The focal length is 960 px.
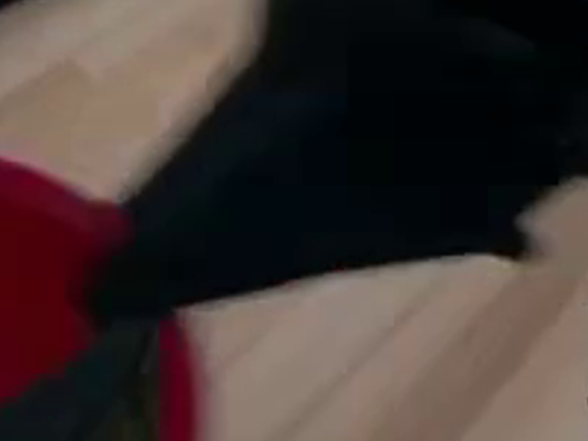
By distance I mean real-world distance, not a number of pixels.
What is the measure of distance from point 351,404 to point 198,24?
20.7cm

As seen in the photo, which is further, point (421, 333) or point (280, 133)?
point (421, 333)

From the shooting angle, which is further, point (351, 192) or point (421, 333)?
point (421, 333)

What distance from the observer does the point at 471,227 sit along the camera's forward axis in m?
0.17

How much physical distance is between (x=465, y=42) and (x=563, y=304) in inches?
12.55

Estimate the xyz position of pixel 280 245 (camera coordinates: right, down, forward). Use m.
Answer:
(-0.002, 0.004, 0.171)

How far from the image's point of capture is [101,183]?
0.40 m

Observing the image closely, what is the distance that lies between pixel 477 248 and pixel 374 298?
0.800 feet

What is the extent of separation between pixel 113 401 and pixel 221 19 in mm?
412

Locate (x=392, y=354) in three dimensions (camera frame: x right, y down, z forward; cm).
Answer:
(4.1, 5.6, 39.9)

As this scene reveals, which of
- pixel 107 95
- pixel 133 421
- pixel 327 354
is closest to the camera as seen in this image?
pixel 133 421

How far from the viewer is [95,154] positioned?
1.346ft

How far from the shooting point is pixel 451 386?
40.0cm

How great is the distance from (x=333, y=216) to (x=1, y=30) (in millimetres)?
309

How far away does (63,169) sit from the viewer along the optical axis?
0.40 meters

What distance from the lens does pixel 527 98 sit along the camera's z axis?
151 millimetres

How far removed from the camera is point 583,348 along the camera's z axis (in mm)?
434

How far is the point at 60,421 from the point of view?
3.09 inches

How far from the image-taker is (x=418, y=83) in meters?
0.15

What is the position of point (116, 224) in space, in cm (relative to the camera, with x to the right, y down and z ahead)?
(-3.2, 0.1, 17.4)

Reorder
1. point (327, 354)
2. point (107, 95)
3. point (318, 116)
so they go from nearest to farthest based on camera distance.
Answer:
point (318, 116) < point (327, 354) < point (107, 95)

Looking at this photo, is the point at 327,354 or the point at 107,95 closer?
the point at 327,354

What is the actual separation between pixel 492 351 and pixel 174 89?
0.614 ft
